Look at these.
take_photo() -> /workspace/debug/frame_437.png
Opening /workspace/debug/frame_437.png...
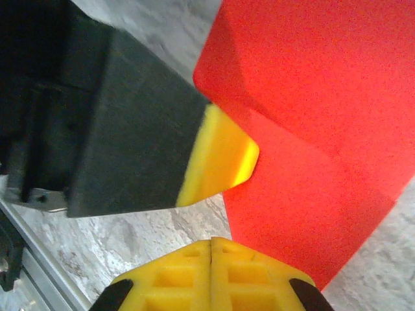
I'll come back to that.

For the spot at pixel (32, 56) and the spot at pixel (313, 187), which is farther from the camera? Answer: the spot at pixel (313, 187)
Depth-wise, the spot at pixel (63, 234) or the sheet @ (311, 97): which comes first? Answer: the sheet @ (311, 97)
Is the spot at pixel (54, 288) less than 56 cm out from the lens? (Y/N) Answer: Y
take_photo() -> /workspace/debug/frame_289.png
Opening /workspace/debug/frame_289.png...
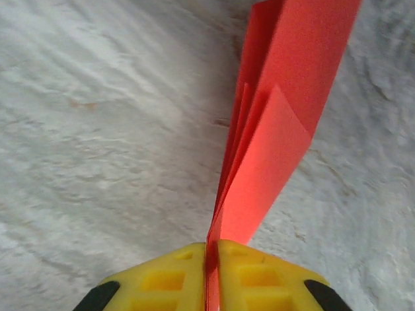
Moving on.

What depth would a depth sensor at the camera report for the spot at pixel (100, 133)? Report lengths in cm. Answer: 12.6 cm
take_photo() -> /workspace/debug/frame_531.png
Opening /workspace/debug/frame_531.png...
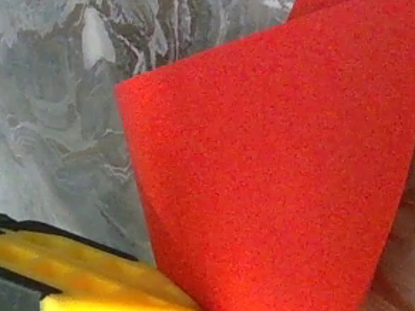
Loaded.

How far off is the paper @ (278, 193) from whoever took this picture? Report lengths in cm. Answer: 10.9 cm
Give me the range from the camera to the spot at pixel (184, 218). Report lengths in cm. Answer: 13.5 cm
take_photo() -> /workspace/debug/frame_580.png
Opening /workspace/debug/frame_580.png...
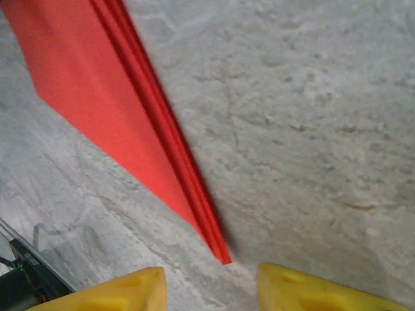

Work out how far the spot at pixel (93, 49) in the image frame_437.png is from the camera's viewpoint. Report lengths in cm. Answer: 7.4 cm
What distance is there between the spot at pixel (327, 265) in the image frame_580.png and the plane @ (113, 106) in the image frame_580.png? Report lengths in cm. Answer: 9.0 cm
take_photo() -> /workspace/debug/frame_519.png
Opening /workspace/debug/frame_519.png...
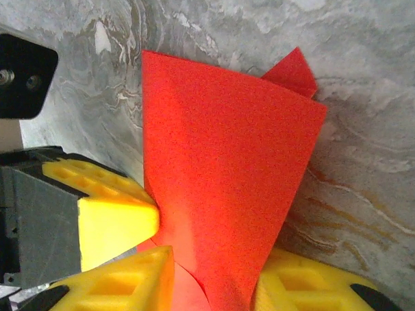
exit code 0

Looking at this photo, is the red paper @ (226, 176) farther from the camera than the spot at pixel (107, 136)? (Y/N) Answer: N
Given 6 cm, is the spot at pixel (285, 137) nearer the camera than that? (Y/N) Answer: N
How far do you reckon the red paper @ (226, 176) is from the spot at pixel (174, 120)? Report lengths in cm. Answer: 3.4 cm
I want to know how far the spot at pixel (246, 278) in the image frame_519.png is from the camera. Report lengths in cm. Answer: 8.6 cm
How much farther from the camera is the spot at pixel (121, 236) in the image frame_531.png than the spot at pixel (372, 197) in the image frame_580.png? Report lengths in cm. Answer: 11.7 cm
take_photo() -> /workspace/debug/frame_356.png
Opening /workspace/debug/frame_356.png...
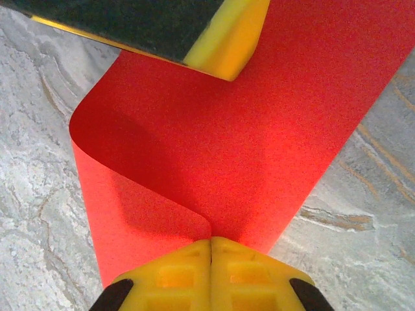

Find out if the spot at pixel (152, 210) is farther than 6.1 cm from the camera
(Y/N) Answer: Y
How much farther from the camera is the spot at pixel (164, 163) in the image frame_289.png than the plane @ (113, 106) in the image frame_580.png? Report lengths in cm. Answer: 2.1 cm
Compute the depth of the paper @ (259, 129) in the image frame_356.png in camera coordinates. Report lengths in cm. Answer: 9.4 cm
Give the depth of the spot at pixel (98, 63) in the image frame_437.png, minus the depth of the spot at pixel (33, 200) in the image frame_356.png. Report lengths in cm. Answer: -4.9 cm
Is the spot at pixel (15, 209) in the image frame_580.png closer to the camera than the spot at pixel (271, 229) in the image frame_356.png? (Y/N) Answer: N
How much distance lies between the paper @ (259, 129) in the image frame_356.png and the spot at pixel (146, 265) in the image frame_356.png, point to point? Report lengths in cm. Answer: 5.9 cm
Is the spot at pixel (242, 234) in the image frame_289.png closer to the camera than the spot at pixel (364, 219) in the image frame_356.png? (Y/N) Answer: N
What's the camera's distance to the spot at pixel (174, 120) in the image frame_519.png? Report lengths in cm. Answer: 10.9 cm
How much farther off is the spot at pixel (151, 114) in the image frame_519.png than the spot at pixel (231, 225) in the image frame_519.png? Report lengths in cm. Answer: 3.0 cm
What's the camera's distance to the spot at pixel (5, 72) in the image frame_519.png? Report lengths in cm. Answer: 12.4 cm
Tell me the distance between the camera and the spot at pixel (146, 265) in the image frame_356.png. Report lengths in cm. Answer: 7.2 cm
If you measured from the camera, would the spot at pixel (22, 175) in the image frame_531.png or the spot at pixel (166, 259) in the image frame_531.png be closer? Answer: the spot at pixel (166, 259) in the image frame_531.png
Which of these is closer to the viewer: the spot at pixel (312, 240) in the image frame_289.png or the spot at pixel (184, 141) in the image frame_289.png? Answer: the spot at pixel (184, 141) in the image frame_289.png
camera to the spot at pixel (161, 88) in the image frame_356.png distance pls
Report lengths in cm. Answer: 10.5 cm
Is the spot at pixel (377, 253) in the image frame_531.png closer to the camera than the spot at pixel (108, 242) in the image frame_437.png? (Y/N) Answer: Y
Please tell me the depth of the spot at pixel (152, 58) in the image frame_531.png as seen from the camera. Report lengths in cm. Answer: 14.7 cm
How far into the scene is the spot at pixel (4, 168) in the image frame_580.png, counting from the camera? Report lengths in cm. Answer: 32.1 cm
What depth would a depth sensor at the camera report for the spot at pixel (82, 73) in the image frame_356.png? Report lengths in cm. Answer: 11.7 cm
